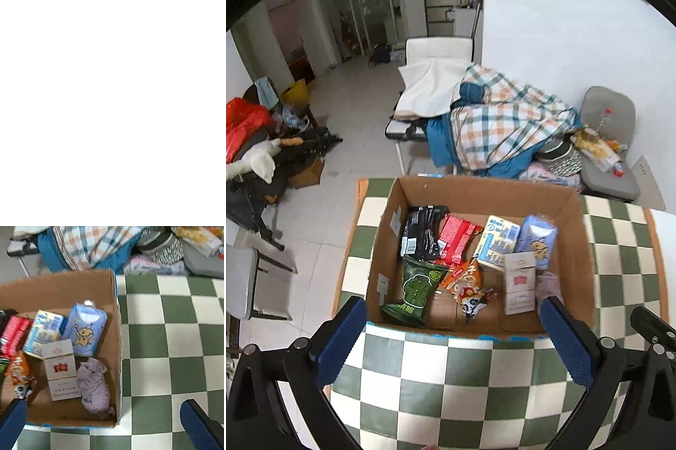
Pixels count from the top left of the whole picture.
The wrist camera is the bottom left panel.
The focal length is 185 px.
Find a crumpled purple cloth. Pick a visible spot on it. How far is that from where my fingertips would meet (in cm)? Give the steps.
Where the fingertips would meet: pixel (104, 398), depth ~ 12.9 cm
Crumpled purple cloth: pixel (93, 384), depth ~ 28.8 cm
Ahead = object depth - fingertip depth = 28.8 - 12.9 = 15.9 cm
Right of the fingertips ~ -1.6 cm
Down from the fingertips ~ 2.1 cm
Total distance = sqrt(ahead**2 + right**2 + down**2) = sqrt(15.9**2 + (-1.6)**2 + 2.1**2) = 16.1 cm
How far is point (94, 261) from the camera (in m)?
0.843
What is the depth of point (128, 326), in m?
0.375
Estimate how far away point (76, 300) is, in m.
0.368
